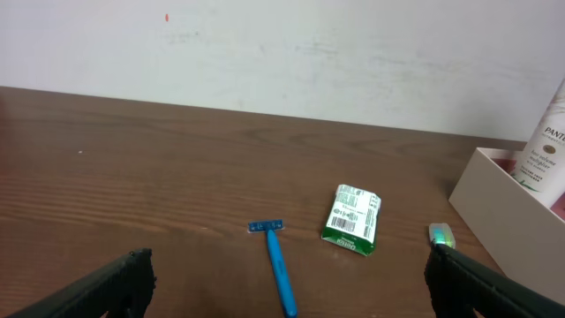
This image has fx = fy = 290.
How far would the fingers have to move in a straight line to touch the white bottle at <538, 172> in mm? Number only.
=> 344
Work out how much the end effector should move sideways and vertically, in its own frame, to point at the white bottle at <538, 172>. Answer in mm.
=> right 272 and down 74
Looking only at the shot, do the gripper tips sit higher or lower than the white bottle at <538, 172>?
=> lower
